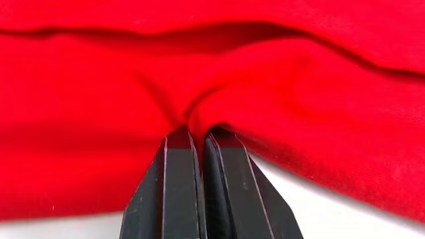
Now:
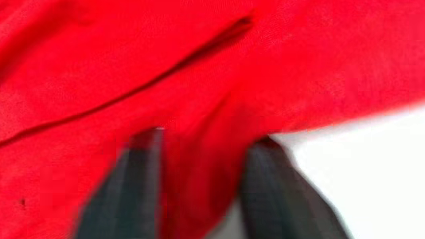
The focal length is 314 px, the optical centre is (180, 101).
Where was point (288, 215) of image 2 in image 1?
on the gripper
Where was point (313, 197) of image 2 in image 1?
on the gripper
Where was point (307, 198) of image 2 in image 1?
on the gripper
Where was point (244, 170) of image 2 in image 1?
on the gripper
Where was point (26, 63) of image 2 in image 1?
out of view
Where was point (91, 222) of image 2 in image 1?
on the gripper
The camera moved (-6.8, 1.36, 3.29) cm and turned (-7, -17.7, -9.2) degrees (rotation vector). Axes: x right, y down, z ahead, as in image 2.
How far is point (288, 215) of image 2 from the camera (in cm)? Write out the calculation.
Same point in image 1: it moves with the camera, so can't triangulate
Depth by eye ≈ 6.2 cm
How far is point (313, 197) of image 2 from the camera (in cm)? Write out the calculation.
Same point in image 1: it moves with the camera, so can't triangulate
Depth by eye ≈ 6.5 cm
